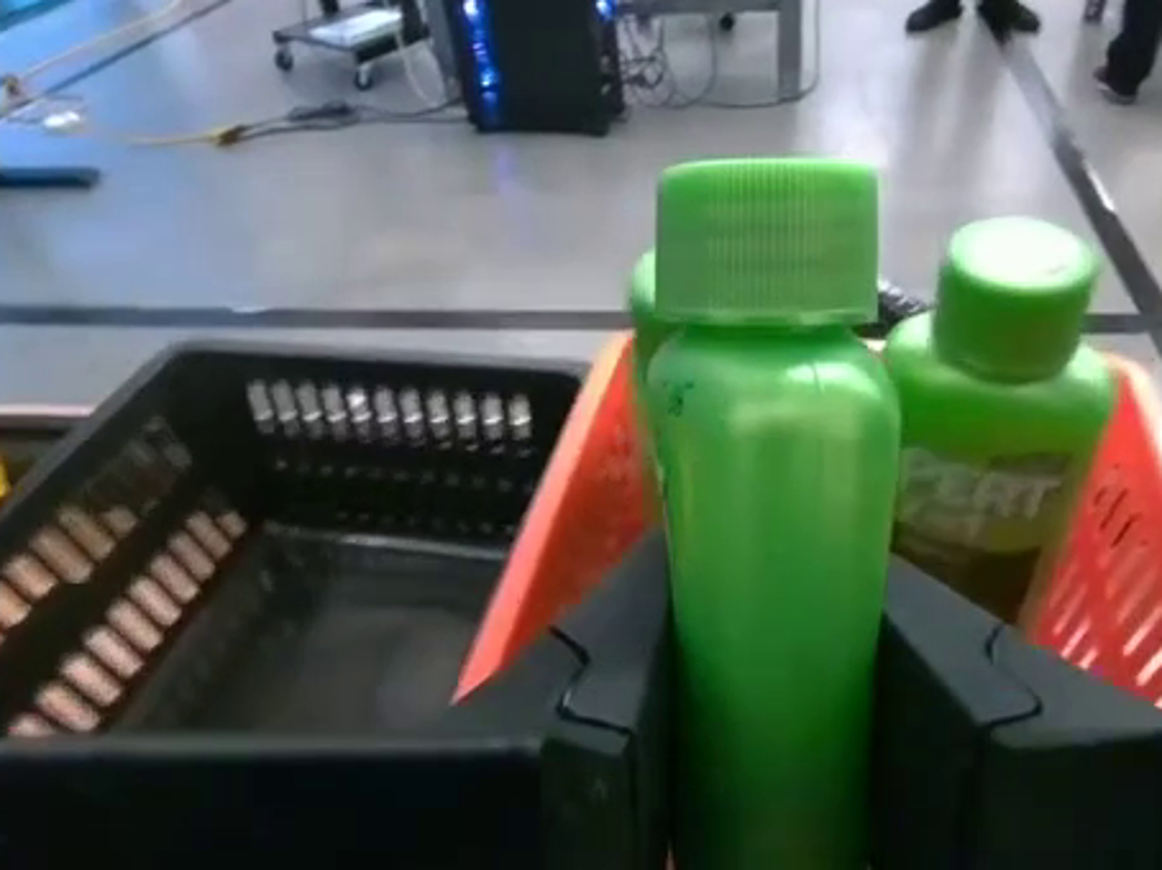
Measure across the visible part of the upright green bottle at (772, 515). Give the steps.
Physical size ≈ 2.1 cm
Edges: (667, 525), (891, 504)
Size in the image = √((891 - 667)² + (525 - 504)²) = 225 px
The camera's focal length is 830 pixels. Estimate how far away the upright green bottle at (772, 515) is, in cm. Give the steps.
Distance from the camera = focal length × physical size / size in the image = 830 × 2.1 / 225 = 7.7 cm
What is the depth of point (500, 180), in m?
2.32
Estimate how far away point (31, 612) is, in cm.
16.3
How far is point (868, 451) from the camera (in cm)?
7.6
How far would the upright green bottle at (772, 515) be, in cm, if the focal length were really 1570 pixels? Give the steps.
Distance from the camera = focal length × physical size / size in the image = 1570 × 2.1 / 225 = 14.7 cm
